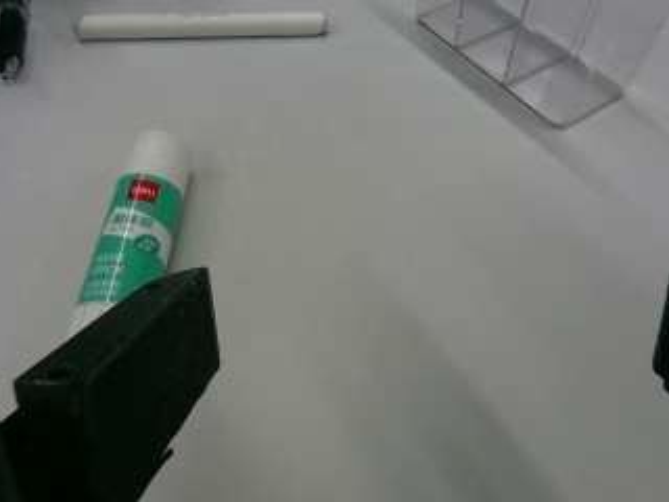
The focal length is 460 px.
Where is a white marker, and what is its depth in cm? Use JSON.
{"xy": [132, 26], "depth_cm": 26.0}
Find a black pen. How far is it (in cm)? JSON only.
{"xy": [9, 47], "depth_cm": 24.7}
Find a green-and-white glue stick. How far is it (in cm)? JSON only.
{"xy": [132, 249], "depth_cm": 16.2}
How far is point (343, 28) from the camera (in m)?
0.28
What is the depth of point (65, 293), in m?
0.18
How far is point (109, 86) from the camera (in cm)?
24.5
